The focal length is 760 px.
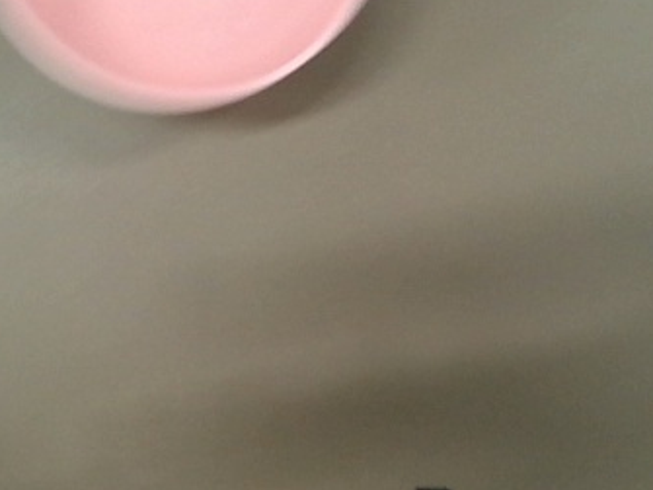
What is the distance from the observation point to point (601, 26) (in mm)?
309

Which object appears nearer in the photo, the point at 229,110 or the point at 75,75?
the point at 75,75

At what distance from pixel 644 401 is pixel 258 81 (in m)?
0.205

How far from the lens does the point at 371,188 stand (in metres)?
0.306

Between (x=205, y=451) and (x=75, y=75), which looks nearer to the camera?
(x=75, y=75)

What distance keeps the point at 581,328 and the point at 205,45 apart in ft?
0.614

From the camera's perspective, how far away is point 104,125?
296 mm

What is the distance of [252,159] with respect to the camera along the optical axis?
0.302 meters

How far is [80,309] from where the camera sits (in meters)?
0.300

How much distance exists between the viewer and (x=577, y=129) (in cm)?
31.1

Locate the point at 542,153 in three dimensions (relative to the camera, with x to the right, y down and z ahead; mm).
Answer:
(86, -37, 311)

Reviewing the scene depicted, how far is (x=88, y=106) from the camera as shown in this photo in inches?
11.61

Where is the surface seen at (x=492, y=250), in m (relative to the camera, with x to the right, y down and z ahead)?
(0.066, 0.002, 0.311)

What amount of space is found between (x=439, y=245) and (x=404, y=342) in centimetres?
4.2

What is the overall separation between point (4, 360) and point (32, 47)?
0.129 m

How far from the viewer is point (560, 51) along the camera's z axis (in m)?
0.309

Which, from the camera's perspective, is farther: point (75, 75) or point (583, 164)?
point (583, 164)

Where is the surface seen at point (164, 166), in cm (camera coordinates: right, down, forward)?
(-6.5, -3.1, 29.9)

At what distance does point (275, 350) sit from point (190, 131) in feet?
0.311

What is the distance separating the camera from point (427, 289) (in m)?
0.310

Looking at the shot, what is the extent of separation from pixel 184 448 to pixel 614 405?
0.176 m
